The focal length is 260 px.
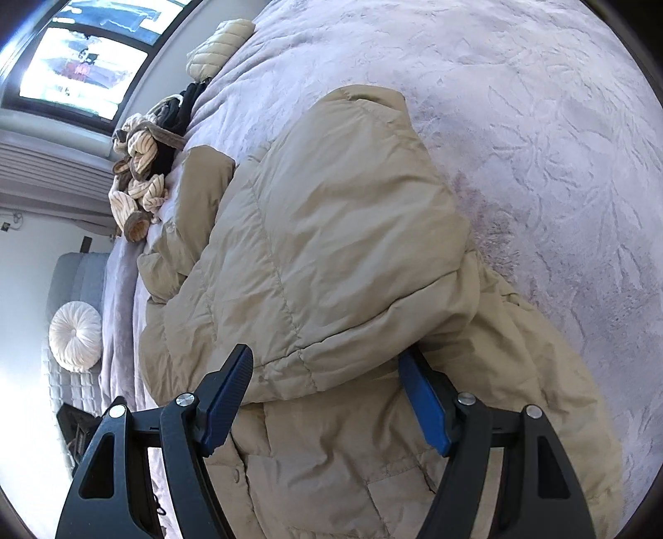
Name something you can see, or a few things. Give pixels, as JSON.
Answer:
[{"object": "jacket", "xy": [332, 216]}, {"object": "round white cushion", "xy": [77, 336]}, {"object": "window", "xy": [79, 62]}]

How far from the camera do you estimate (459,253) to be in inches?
3.20

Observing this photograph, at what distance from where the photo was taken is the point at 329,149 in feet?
0.367

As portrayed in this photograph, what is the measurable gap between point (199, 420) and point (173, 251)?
0.784 feet

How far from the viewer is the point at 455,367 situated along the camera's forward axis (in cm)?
9.4

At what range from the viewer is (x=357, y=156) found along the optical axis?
10.1 centimetres

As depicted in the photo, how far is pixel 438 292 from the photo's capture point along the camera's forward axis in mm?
79

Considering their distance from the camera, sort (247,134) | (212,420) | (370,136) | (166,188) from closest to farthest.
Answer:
(212,420) → (370,136) → (247,134) → (166,188)

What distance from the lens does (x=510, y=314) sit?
0.293ft

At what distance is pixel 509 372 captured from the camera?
0.082 meters

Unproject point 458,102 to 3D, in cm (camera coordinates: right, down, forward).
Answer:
(9.6, -12.7, 12.8)

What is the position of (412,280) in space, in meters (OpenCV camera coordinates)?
(0.030, 0.000, 0.083)

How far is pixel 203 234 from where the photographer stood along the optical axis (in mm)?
223

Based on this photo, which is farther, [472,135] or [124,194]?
[124,194]

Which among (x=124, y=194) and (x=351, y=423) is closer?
(x=351, y=423)

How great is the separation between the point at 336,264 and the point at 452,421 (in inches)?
2.84

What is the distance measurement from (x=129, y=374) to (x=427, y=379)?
2.728 ft

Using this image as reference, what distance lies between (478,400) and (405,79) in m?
0.232
